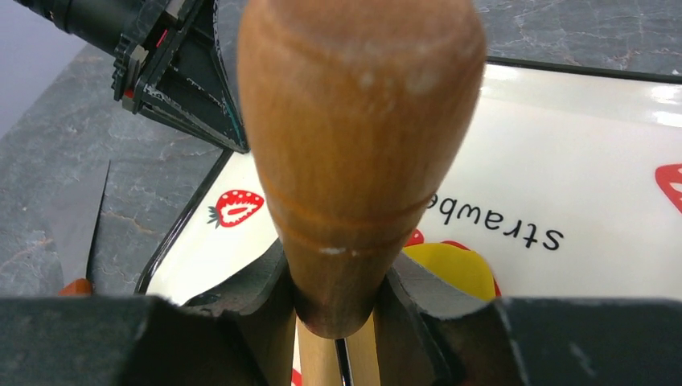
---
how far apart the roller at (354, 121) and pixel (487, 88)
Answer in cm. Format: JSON {"answer_cm": 21.4}
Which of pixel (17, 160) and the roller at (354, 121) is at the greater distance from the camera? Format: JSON {"answer": "pixel (17, 160)"}
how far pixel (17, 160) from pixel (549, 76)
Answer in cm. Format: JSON {"answer_cm": 55.1}
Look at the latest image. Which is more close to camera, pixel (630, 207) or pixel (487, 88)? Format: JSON {"answer": "pixel (630, 207)"}
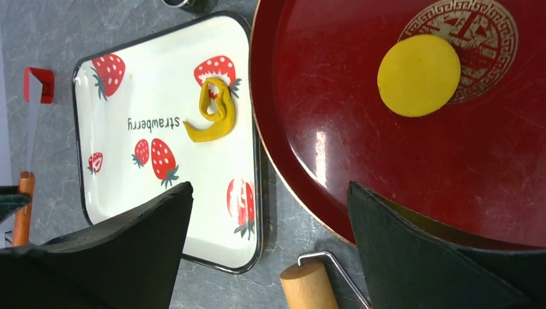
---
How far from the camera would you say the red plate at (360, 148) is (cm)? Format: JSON {"answer_cm": 22.3}
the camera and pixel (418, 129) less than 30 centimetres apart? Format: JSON {"answer": true}
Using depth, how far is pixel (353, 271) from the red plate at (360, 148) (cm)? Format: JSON {"answer_cm": 10.7}
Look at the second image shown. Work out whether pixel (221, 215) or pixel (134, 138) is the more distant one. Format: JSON {"answer": "pixel (134, 138)"}
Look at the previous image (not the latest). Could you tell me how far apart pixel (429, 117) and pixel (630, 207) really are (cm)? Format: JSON {"answer_cm": 18.3}
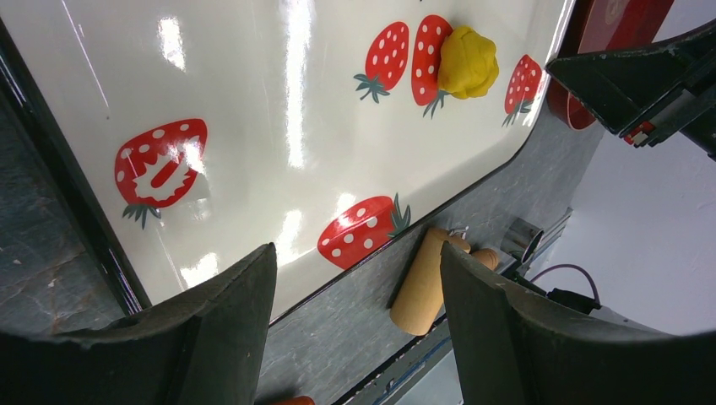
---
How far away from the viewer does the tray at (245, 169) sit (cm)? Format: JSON {"answer_cm": 16.5}
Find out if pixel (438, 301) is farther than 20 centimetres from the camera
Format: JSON {"answer": true}
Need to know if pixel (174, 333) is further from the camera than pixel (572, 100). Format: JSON {"answer": false}
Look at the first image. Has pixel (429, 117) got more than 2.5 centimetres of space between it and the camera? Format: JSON {"answer": true}
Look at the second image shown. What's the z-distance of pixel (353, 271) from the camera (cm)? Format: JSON {"answer_cm": 23.8}
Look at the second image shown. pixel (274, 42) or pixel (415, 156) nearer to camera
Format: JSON {"answer": "pixel (415, 156)"}
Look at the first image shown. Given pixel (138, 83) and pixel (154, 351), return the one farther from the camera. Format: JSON {"answer": "pixel (138, 83)"}
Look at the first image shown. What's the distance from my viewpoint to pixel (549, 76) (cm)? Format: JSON {"answer_cm": 21.2}
